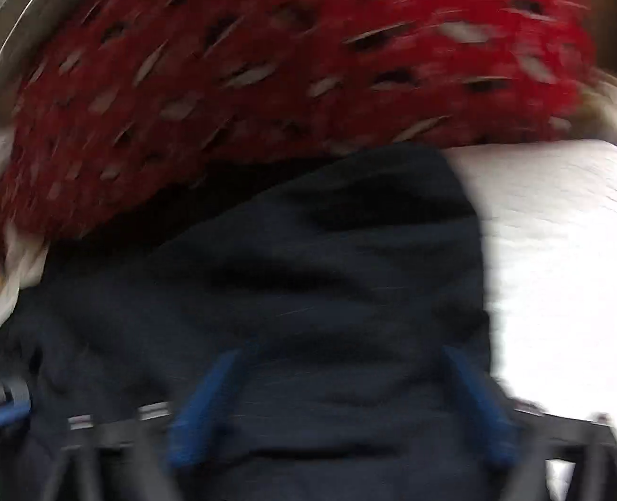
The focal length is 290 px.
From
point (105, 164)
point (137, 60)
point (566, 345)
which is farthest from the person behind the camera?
point (105, 164)

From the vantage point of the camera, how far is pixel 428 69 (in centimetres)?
20.4

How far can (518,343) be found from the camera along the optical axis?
0.382ft

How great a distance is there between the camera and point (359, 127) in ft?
0.844

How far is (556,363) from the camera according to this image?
101 mm

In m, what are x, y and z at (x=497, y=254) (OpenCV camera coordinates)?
(0.115, 0.001, 0.152)

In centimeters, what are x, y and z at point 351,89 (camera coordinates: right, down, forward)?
(3.5, -14.4, 22.9)

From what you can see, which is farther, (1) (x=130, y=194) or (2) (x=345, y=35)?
(1) (x=130, y=194)

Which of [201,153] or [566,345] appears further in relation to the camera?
[201,153]

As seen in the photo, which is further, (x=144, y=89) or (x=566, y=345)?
(x=144, y=89)

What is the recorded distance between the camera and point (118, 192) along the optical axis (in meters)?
0.334

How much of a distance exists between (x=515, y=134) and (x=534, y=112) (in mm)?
35

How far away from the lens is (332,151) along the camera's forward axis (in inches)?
10.97

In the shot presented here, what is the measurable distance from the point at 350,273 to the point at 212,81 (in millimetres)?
230

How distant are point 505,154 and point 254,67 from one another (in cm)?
23.7

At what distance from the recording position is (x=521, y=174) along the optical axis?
0.188m

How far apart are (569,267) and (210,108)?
0.322 m

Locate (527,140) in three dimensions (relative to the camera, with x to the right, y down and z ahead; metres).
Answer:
(0.224, -0.122, 0.226)

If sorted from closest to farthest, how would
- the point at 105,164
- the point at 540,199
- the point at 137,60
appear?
the point at 540,199, the point at 137,60, the point at 105,164

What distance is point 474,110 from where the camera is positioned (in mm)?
222

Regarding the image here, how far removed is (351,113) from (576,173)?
0.720 ft

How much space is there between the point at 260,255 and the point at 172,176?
9.98 inches

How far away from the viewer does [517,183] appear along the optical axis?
7.18 inches
